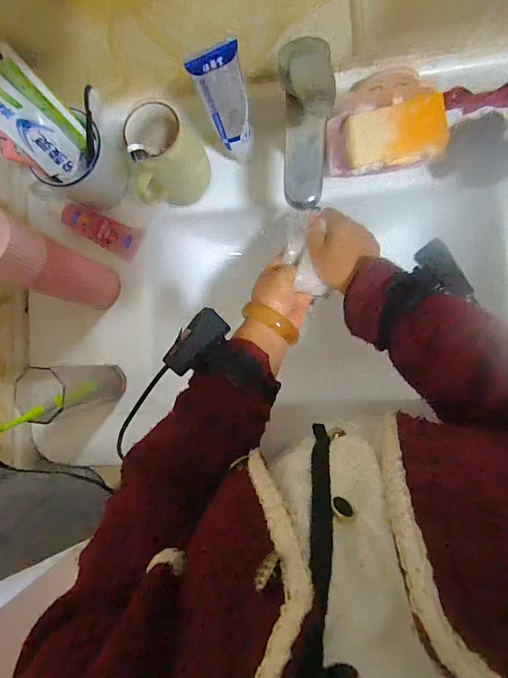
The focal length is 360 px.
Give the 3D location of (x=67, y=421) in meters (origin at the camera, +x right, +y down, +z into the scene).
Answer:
(-0.254, 0.113, 0.489)

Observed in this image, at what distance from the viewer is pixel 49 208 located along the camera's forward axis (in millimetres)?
504

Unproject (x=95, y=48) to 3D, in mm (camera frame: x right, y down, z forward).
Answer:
(-175, -320, 396)

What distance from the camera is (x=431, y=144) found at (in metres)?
0.424

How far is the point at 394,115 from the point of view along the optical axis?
426 mm

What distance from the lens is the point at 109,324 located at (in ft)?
1.700

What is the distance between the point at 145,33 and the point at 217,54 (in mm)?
113

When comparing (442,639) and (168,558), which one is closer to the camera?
(442,639)

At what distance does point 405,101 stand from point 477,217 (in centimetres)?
17.4

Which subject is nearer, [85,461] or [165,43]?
[165,43]

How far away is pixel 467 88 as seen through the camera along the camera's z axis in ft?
1.441

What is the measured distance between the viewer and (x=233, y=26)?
382 millimetres

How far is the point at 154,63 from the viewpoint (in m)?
0.419

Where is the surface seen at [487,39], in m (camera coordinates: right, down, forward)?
(0.258, -0.332, 0.397)

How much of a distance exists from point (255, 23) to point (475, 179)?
320 millimetres

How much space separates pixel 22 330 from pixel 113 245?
6.84 inches

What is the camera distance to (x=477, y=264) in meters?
0.478

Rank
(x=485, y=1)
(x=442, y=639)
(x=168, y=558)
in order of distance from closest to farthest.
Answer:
(x=442, y=639) < (x=168, y=558) < (x=485, y=1)

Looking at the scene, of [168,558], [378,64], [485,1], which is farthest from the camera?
[378,64]

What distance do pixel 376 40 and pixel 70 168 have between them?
0.393 meters

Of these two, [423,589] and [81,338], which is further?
[81,338]

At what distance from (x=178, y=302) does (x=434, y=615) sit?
0.484 metres

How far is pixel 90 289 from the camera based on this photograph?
456mm
